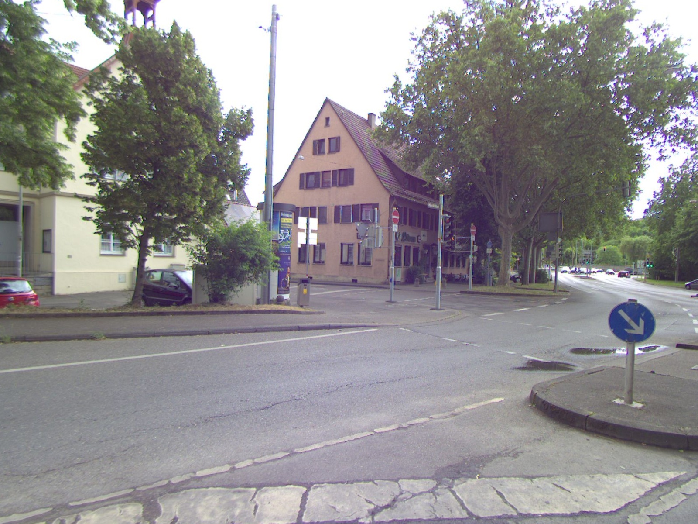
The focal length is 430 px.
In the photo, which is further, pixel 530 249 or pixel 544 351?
pixel 530 249

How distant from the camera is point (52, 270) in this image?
1994cm

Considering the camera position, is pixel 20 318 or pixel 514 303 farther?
pixel 514 303

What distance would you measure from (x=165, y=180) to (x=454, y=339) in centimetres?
711

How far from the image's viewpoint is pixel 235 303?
11.4m

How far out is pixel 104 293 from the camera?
19.9 m

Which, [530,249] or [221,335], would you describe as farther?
[530,249]

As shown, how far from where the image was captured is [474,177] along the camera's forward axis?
3132cm

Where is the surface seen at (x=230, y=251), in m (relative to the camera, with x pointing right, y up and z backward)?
(-3.29, 0.28, -11.94)

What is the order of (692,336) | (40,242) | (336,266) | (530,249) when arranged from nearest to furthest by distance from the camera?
(692,336)
(40,242)
(336,266)
(530,249)

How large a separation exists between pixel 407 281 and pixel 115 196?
23.8 m

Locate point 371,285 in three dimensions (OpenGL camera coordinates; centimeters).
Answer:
(140, -146, -2772)

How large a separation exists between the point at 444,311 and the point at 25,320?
1100 centimetres

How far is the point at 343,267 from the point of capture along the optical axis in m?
34.1

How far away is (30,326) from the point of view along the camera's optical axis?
7577 millimetres

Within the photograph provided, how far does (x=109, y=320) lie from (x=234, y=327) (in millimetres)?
2425

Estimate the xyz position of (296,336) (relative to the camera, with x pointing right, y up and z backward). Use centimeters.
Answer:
(-104, -143, -854)

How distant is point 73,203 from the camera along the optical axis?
20.5 meters

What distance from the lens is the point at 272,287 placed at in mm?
17867

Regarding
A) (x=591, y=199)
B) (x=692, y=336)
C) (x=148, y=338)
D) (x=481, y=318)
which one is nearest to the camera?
(x=148, y=338)

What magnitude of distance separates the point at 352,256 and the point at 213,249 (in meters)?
21.5

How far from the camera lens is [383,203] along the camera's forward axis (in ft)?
105

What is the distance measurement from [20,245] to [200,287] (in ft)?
48.9
